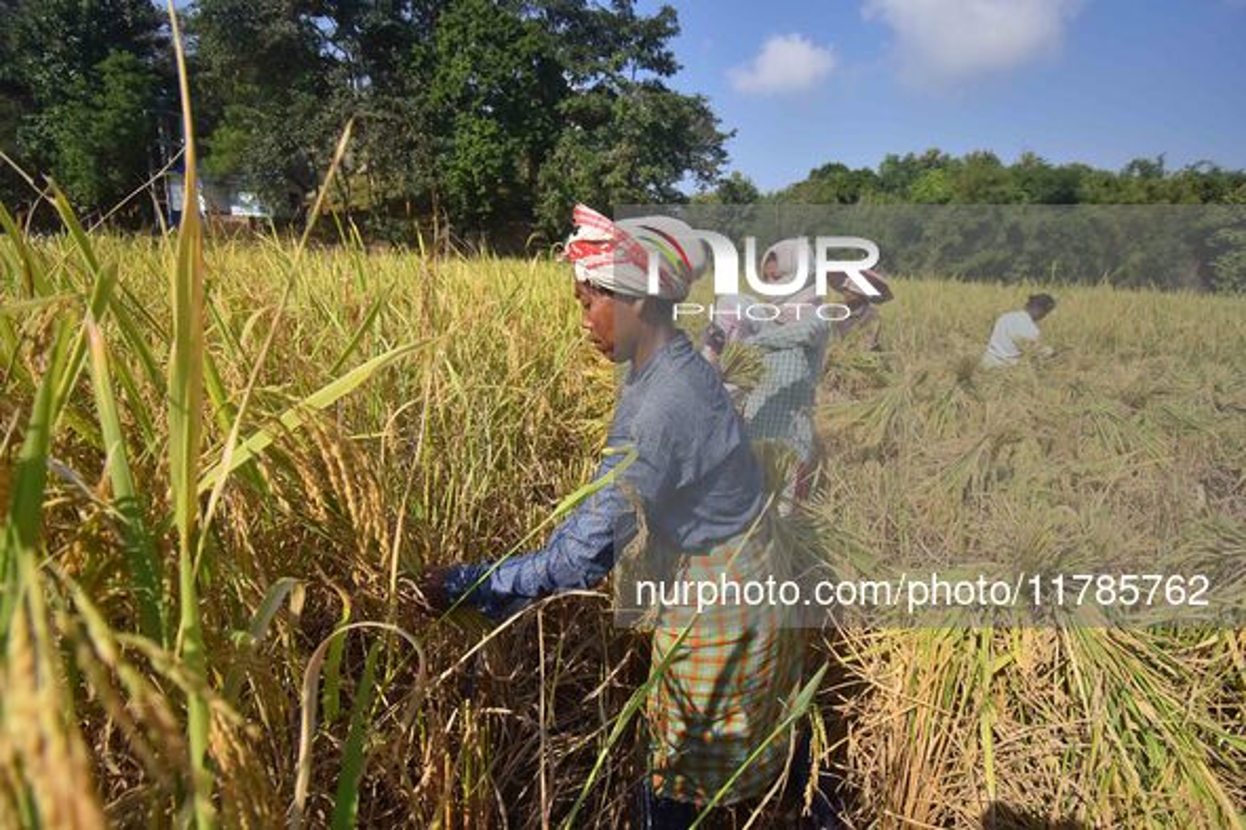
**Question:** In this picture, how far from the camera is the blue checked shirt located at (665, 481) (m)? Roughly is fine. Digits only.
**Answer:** 1.5

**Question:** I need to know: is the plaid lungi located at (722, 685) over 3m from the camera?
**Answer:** no

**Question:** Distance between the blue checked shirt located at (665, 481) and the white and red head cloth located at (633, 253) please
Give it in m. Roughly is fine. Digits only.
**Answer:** 0.4

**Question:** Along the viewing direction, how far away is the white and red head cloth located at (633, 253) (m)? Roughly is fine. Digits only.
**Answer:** 1.6

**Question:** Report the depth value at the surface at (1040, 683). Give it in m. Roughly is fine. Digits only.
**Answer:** 2.0

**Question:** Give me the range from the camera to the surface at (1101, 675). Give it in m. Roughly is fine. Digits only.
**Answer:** 1.9

